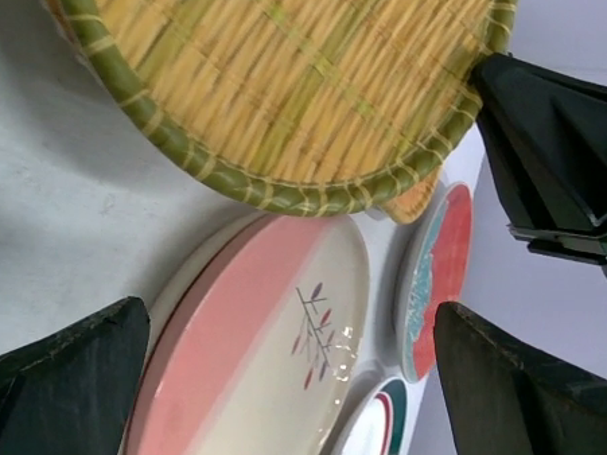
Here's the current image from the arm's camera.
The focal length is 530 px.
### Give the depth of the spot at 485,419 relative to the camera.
approximately 10.3 centimetres

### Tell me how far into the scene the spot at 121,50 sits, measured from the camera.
approximately 15.0 centimetres

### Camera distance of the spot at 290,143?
approximately 18.3 centimetres

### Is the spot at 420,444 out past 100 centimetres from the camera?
no

